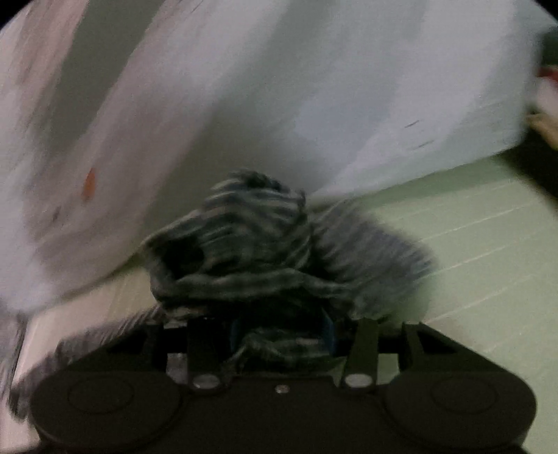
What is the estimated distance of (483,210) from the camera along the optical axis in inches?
10.57

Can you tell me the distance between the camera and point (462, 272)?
0.722 feet

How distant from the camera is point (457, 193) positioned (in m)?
0.307

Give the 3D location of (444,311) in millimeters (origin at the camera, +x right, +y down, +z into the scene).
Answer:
(151, 63, 204)

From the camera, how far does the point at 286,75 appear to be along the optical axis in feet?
0.694

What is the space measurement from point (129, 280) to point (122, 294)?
3.3 centimetres

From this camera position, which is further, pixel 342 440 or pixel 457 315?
pixel 457 315

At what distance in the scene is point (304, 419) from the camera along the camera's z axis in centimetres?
4.5

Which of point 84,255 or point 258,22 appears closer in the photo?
point 258,22

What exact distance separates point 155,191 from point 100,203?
0.327 feet

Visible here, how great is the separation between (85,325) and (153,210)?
0.314 meters

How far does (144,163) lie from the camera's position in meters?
0.264

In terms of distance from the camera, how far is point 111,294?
16.59 inches

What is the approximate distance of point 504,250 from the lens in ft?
0.709

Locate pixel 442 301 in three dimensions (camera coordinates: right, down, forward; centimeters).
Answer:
(15.3, 5.4, 21.1)

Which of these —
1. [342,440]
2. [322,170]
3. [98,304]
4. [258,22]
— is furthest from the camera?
[98,304]

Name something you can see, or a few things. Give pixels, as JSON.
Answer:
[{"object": "plaid garment", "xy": [244, 238]}]

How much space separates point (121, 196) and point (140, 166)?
5.7cm
